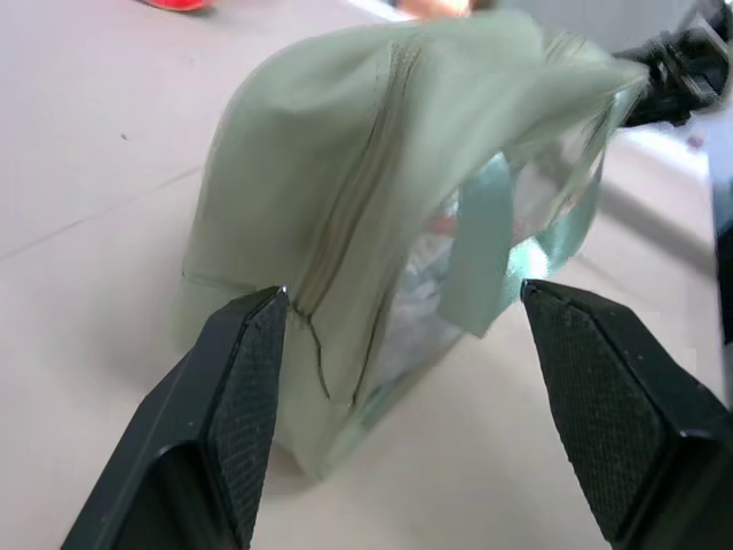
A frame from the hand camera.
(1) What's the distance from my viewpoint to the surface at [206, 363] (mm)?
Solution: 67 millimeters
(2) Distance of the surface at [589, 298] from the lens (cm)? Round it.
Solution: 8 centimeters
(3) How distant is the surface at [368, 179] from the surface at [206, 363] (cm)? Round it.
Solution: 7 centimeters
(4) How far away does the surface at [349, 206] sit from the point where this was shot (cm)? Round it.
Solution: 12 centimeters
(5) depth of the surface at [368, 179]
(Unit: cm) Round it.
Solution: 12 centimeters
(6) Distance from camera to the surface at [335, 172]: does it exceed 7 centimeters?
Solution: yes
